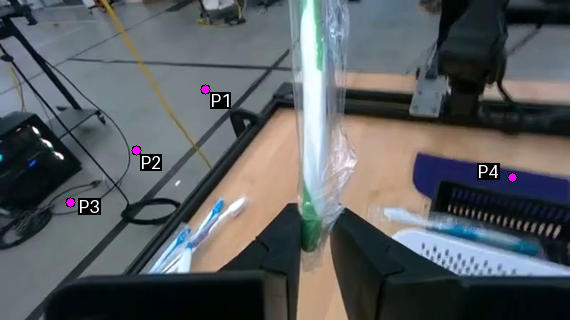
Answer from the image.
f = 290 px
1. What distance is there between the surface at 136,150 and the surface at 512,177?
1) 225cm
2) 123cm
1)
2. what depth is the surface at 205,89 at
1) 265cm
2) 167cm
1)
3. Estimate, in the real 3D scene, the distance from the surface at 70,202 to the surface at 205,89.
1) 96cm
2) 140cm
2)
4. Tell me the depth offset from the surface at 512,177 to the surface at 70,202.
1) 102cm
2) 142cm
2)
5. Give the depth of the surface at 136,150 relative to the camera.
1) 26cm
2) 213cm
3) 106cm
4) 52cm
2)
